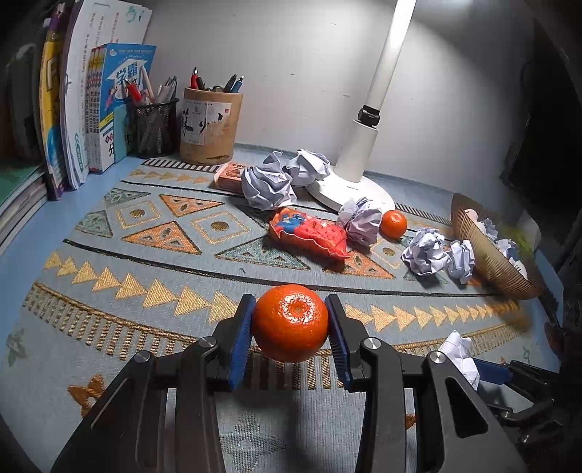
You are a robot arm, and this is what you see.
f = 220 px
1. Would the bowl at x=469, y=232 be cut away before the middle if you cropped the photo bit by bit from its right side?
yes
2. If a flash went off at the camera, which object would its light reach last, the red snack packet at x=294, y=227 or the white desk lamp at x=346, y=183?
the white desk lamp
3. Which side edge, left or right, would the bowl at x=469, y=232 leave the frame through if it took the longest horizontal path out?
left
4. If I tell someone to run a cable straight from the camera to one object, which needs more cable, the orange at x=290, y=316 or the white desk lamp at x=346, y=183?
the white desk lamp
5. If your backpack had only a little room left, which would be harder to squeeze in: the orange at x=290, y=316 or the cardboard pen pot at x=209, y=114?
the cardboard pen pot
